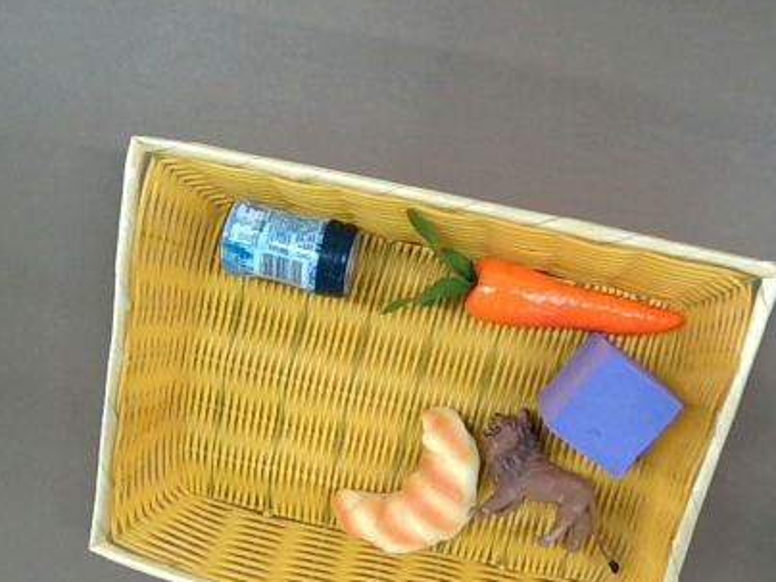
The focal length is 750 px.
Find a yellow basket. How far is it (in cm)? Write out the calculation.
Position in the image: (123, 360)
Opposite edges: (113, 355), (711, 477)
Span in the image = √((711 − 113)² + (477 − 355)²) = 610 px
Real span ≈ 38.2 cm
Depth = focal length × real span / span in the image = 750 × 38.2 / 610 = 47.0 cm
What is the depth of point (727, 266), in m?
0.426
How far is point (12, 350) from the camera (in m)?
0.538
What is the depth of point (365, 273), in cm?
50.4
